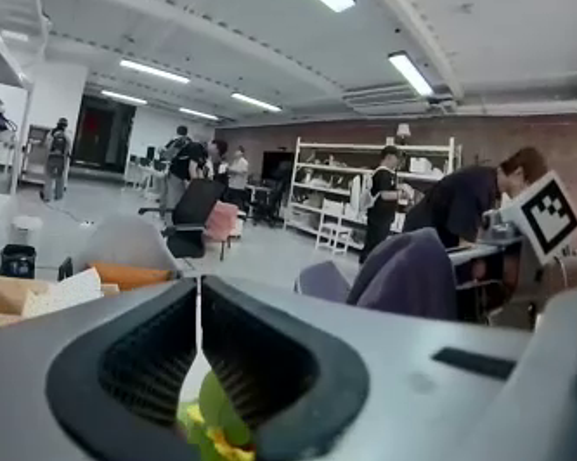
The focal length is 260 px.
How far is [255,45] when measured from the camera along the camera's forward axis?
2.95 m

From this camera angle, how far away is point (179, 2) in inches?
78.38

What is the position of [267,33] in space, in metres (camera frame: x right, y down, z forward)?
(-0.102, -2.439, 2.746)

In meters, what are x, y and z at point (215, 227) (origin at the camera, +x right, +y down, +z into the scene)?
(-0.903, -0.011, 3.304)

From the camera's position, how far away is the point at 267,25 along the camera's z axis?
252.7 centimetres

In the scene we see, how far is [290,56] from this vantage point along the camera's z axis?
11.068ft

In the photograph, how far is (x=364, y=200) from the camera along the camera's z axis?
3.31 metres

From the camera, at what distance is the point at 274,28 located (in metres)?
2.62

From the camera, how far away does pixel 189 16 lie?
7.187 ft

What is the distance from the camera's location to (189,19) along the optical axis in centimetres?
220.9

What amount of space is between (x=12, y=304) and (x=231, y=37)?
11.442ft

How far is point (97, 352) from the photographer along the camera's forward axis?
0.211ft

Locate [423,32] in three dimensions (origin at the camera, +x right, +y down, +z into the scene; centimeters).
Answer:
(154.8, -183.7, 223.3)

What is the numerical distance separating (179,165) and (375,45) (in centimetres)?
292.7
